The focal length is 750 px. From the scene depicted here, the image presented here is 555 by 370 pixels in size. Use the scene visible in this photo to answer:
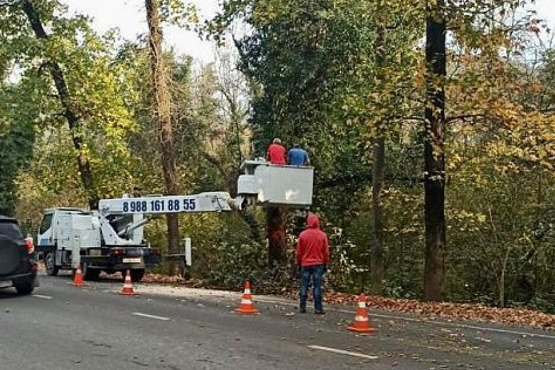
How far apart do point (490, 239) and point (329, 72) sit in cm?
677

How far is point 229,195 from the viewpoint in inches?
676

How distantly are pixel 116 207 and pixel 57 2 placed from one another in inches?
409

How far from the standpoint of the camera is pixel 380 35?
771 inches

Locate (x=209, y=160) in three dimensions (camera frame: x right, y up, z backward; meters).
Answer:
(-3.05, 1.07, -33.28)

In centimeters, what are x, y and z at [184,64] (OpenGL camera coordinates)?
(-470, 608, -3758)

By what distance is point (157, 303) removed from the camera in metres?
15.8

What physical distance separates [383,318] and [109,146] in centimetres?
1606

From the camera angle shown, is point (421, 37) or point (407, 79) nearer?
point (407, 79)

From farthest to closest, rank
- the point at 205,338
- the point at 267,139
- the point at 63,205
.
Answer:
1. the point at 63,205
2. the point at 267,139
3. the point at 205,338

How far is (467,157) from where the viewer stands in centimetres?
1802

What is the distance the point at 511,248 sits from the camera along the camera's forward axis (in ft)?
68.5

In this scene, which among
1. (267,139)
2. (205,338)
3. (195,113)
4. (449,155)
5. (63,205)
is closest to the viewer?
(205,338)

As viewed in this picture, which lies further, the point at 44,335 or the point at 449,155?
the point at 449,155

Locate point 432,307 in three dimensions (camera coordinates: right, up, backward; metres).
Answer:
(3.37, -2.65, -16.17)

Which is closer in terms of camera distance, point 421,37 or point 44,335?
point 44,335

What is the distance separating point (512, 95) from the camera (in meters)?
17.3

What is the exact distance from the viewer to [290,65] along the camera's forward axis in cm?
2043

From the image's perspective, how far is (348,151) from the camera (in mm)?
21890

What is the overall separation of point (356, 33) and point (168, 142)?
27.9 feet

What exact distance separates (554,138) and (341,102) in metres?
5.95

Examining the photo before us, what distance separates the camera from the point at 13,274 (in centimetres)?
1600

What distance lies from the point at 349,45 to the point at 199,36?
156 inches
